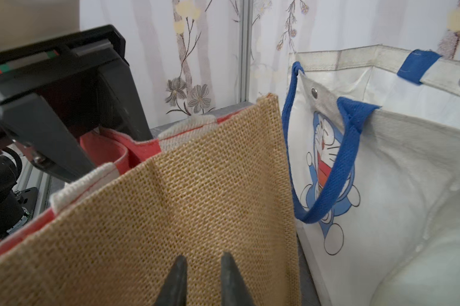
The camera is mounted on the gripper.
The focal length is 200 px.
Along the gripper's pointing direction, the white tote lies ahead of the fingertips by 8.5 cm.
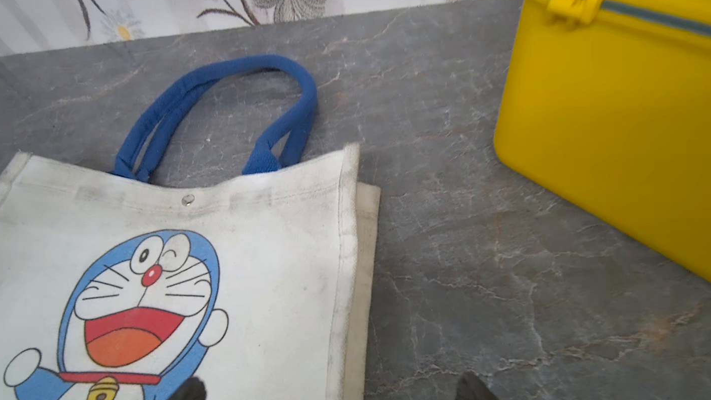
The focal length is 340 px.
Along the gripper's pointing direction, the yellow box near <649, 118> lies ahead of the fingertips by 10.4 cm.
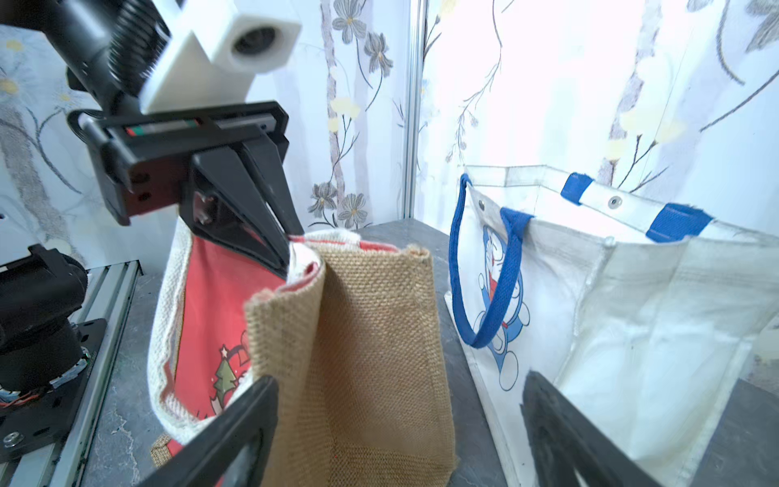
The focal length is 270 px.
Along the gripper's pointing direction, the white tote lies ahead of the fingertips by 8.9 cm.
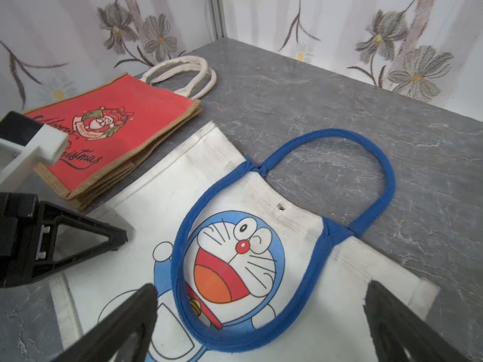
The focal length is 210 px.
Along the gripper's pointing direction, the canvas bag near <328, 339> lies ahead of the fingertips by 4.9 cm.
